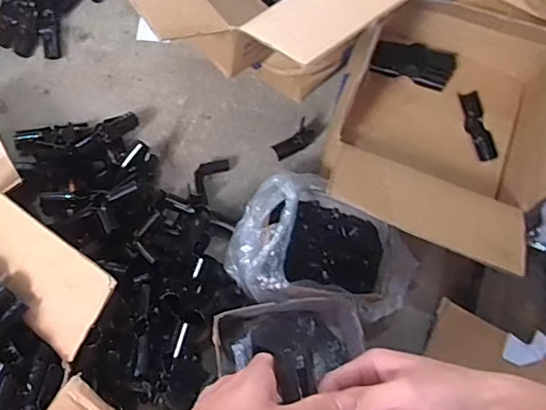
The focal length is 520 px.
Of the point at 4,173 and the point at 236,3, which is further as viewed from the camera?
the point at 236,3

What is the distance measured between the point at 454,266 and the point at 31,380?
64.2cm

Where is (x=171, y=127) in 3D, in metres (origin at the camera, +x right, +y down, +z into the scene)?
(-0.191, -0.143, 0.945)

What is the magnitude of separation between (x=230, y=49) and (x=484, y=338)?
566 mm

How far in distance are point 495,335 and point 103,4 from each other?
90.7 cm

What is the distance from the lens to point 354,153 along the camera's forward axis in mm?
798

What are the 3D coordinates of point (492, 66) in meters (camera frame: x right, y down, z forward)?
(0.362, -0.237, 0.977)

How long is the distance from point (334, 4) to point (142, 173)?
1.289ft

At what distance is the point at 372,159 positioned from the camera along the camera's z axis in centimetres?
80.1

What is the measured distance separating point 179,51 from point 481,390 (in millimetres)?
803

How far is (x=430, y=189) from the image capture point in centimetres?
79.5

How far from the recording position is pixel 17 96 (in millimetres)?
927

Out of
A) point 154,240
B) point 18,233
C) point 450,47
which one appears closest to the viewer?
point 18,233

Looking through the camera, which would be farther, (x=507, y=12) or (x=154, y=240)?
(x=507, y=12)

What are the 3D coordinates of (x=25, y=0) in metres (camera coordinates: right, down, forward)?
(-0.484, -0.399, 0.947)

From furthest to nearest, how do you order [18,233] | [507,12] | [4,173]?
[507,12] → [4,173] → [18,233]

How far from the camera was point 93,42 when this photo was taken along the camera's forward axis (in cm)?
99.4

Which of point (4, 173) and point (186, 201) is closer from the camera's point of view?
point (4, 173)

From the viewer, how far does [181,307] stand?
743 millimetres

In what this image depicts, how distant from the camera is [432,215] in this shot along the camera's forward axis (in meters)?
0.75

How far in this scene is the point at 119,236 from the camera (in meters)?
0.78

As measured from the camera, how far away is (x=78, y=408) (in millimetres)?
648

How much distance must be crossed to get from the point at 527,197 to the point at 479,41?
0.30m
